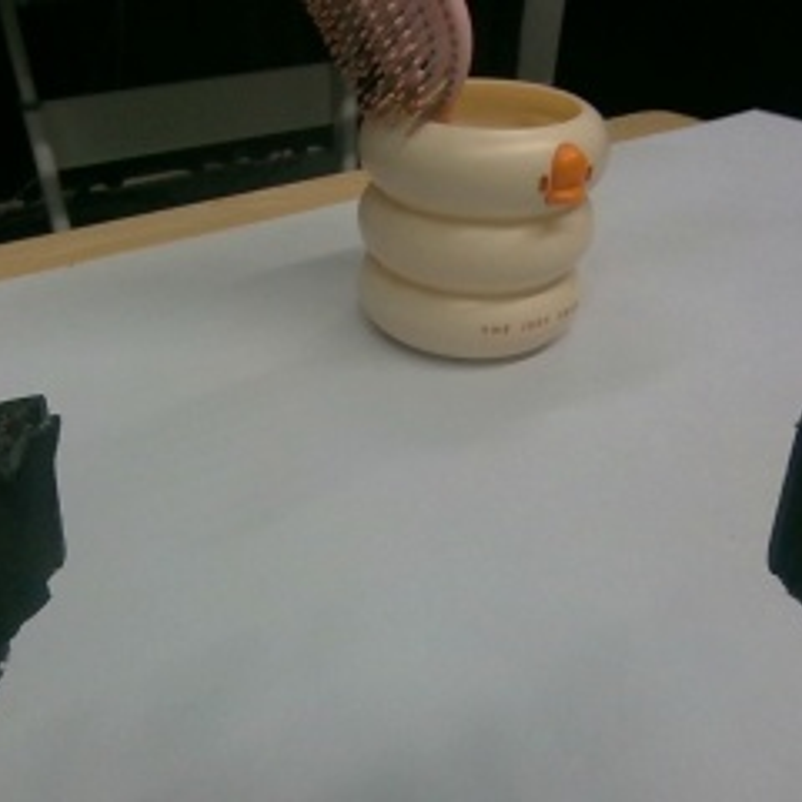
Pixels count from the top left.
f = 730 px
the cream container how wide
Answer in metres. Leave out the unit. 0.097
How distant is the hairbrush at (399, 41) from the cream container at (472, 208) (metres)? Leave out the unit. 0.065
